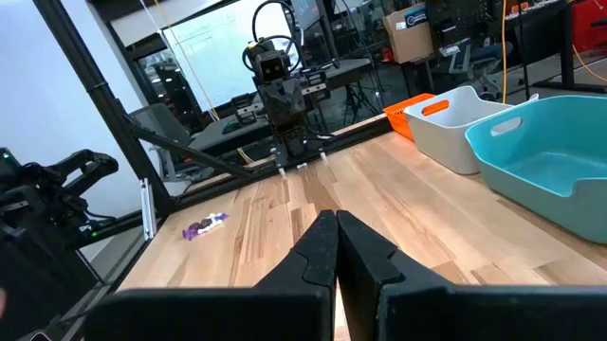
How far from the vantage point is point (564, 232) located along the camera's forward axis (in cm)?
30.1

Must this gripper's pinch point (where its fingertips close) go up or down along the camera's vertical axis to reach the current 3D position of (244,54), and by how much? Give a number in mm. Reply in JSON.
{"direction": "up", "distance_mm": 257}

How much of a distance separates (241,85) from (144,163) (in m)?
2.662

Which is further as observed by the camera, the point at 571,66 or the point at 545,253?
the point at 571,66

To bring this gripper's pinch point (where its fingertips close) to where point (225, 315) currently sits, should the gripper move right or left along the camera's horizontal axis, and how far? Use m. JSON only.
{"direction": "left", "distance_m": 0.020}

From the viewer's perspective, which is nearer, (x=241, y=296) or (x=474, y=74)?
(x=241, y=296)

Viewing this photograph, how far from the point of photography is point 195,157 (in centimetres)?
74.1

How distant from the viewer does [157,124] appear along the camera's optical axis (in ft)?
9.263

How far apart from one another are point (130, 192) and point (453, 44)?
3343mm

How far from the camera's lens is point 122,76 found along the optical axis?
3.274 m

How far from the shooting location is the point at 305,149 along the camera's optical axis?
30.21 inches

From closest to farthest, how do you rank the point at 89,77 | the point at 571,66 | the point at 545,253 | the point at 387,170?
the point at 545,253 < the point at 387,170 < the point at 89,77 < the point at 571,66

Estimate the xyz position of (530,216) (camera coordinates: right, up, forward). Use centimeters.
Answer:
(24.5, -5.1, 33.7)

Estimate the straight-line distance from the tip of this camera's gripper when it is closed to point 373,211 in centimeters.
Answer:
36.2

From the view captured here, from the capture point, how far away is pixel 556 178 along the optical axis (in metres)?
0.378

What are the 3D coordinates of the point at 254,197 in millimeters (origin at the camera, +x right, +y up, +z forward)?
(-120, -60, 673)

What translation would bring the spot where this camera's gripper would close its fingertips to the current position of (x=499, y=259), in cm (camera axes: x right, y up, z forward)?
(17.8, -7.0, 19.2)

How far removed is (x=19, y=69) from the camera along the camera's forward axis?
7.726 feet

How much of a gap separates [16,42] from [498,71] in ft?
14.771

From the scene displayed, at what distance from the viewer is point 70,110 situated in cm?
265.2

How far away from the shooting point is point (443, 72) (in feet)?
11.474

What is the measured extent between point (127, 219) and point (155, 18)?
10.317 feet

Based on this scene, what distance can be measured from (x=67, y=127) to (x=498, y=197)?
10.498ft

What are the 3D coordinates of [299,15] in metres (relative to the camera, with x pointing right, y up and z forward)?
(-0.048, 0.740, 1.460)

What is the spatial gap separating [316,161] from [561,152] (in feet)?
1.536

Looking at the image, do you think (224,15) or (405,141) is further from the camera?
(224,15)

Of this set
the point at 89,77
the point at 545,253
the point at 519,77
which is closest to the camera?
the point at 545,253
